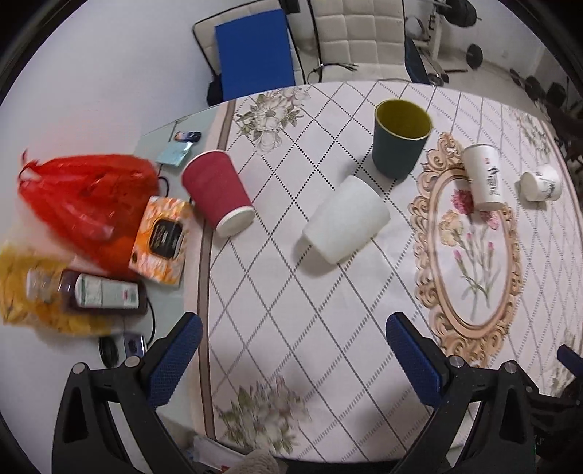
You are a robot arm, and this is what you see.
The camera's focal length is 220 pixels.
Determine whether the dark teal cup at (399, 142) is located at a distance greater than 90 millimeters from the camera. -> Yes
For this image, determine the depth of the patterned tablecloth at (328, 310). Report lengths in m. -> I'd say 0.282 meters.
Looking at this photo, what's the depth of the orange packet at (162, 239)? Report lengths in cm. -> That's 30.4 centimeters.
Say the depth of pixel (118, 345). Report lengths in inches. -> The depth is 13.6 inches.
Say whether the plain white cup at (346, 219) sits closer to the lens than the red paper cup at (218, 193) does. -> Yes
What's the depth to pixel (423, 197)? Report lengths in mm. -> Estimated at 284 millimeters.
